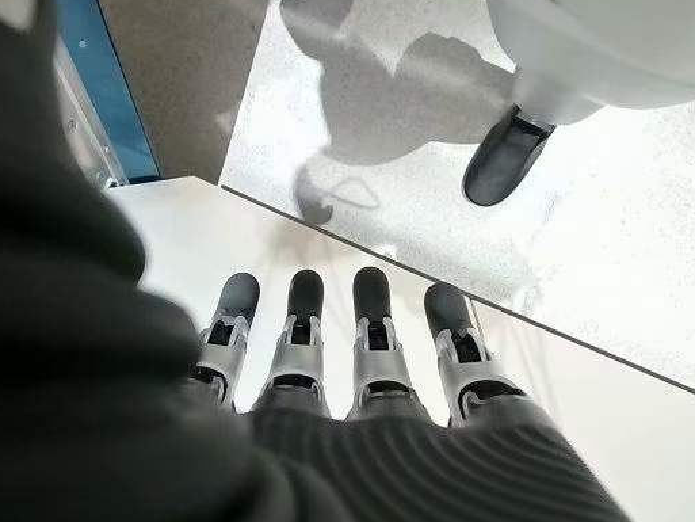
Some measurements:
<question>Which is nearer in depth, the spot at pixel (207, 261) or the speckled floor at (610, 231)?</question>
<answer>the spot at pixel (207, 261)</answer>
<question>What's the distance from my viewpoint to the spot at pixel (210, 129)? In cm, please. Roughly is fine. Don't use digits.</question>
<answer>sixty centimetres</answer>
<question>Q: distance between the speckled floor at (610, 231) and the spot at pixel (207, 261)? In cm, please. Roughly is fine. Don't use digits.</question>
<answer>fifty-two centimetres</answer>
